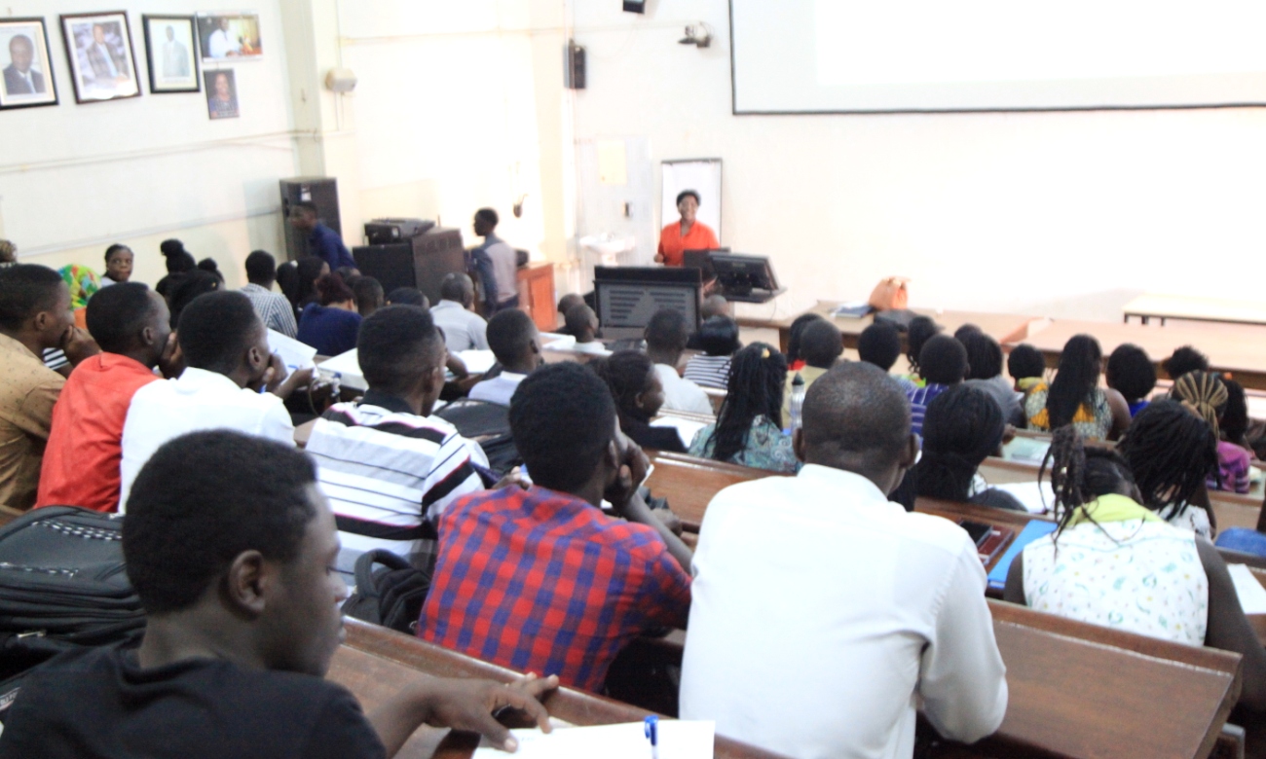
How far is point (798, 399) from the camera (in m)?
3.319
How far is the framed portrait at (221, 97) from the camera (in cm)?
684.4
